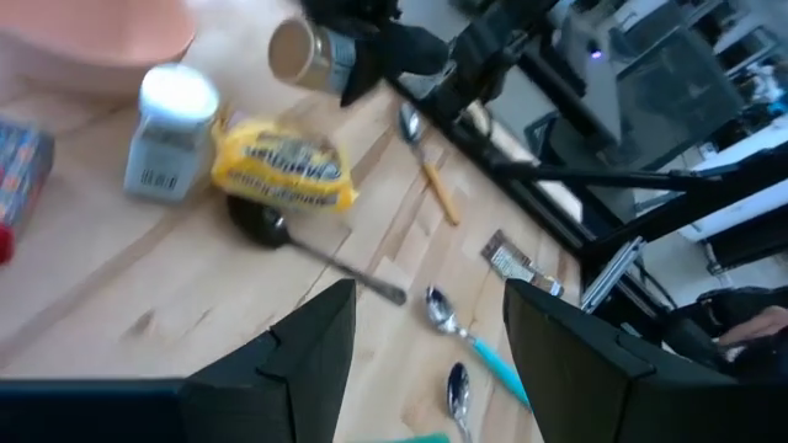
Tell me: the light blue handle located at (501, 369) or the yellow snack packet located at (280, 165), which is nearer the camera?
Weighing the light blue handle located at (501, 369) against the yellow snack packet located at (280, 165) for camera distance, the nearer is the yellow snack packet.

longest dimension the yellow snack packet located at (280, 165)
Based on the photo, the length of the yellow snack packet located at (280, 165) is estimated at 116 millimetres.

